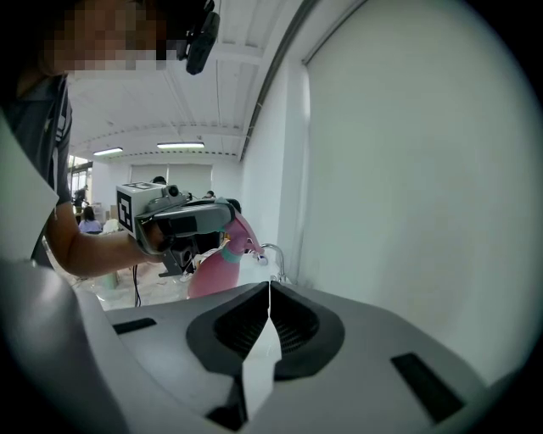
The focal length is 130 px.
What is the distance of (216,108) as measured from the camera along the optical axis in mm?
1680

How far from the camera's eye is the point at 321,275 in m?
0.676

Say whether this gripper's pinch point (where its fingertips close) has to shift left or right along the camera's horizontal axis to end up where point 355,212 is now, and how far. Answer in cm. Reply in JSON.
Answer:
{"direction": "right", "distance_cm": 35.9}

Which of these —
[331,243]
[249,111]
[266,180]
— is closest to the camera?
[331,243]

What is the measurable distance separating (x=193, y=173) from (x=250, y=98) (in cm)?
313.2

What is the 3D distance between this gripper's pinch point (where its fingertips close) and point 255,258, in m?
0.916

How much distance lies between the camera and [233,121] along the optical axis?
212.8 centimetres

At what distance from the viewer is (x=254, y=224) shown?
162.1 centimetres

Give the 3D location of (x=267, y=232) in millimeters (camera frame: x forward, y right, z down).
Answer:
(1049, -38, 130)

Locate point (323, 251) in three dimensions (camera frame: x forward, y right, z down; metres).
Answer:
(0.673, 0.285, 0.191)

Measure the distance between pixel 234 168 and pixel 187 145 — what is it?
5.639ft

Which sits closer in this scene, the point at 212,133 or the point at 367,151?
the point at 367,151

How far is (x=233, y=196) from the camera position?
392.8 cm

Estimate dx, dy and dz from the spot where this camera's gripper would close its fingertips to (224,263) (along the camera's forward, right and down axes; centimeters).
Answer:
(7.6, -6.6, 1.8)

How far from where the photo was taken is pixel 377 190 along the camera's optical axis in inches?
15.23

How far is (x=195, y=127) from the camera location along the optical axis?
6.904ft

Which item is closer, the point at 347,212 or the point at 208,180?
the point at 347,212

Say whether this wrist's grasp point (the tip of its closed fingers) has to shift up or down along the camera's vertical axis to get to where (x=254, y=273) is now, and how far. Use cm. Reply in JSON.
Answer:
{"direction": "down", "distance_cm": 30.8}

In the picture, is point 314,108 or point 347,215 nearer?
point 347,215

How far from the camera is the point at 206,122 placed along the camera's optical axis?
6.742ft

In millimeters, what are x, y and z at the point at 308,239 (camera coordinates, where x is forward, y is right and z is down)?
(818, 236, 148)

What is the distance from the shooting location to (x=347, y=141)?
0.502m

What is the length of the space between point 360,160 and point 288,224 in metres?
0.552

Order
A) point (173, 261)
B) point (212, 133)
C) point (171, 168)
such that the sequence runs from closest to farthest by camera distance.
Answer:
point (173, 261) → point (212, 133) → point (171, 168)

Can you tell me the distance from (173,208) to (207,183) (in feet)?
13.727

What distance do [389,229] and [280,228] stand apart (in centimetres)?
59.9

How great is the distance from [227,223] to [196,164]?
4.435 metres
